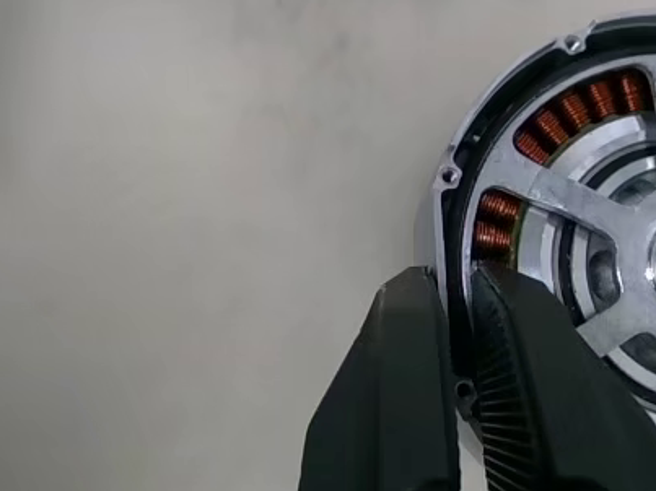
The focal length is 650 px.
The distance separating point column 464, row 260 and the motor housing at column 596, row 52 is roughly 1.6 inches.
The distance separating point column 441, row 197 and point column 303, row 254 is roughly 1.6 inches.
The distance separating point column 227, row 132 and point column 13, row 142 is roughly 1.7 inches.
